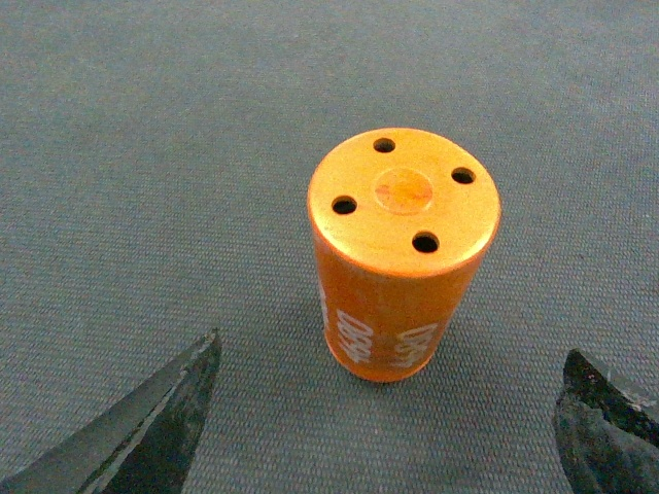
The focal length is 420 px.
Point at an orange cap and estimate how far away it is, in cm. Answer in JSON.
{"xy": [404, 205], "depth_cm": 9.2}
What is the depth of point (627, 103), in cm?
24.9
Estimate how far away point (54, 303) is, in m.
0.171
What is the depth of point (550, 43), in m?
0.293
